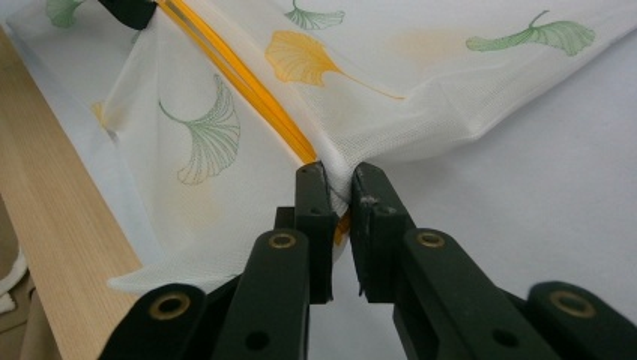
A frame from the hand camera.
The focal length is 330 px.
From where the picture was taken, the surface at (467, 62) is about 7 inches away.
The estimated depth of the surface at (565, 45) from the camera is 7 inches.
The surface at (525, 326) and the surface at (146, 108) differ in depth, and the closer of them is the surface at (525, 326).
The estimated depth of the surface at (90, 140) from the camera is 9 inches.
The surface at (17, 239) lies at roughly 9 inches from the camera.
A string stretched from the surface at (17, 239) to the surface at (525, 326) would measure 12 inches.
